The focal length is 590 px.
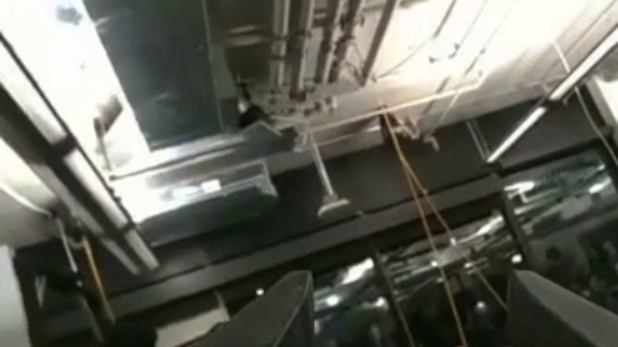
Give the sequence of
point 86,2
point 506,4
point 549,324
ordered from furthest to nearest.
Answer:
point 506,4 > point 86,2 > point 549,324

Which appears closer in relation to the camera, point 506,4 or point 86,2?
point 86,2

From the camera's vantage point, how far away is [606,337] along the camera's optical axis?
7.3 centimetres

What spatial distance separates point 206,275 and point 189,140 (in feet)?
6.918

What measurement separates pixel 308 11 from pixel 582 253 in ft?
10.846

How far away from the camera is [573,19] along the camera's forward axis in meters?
4.313

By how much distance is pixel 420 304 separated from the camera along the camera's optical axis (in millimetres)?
4975

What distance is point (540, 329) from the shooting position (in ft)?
0.281

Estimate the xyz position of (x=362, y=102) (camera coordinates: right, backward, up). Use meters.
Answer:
(0.421, -4.579, 0.546)

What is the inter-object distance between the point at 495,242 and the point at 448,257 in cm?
44.5

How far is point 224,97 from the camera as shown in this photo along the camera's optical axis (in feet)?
10.023

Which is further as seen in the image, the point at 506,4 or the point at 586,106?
the point at 586,106

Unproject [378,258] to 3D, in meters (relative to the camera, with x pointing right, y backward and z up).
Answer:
(0.619, -5.142, -0.748)

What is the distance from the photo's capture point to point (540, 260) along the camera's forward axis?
498.0 cm

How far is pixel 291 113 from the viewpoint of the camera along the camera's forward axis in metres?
3.983

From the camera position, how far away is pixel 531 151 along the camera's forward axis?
5.360 metres

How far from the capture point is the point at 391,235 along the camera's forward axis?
521.0cm

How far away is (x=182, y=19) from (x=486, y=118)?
3861 mm

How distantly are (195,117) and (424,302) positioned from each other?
277.8cm

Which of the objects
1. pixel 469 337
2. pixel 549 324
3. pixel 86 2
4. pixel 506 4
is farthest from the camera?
pixel 469 337

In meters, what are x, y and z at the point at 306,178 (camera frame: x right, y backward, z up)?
(-0.014, -5.475, -0.051)

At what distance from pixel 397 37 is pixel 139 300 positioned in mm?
3108
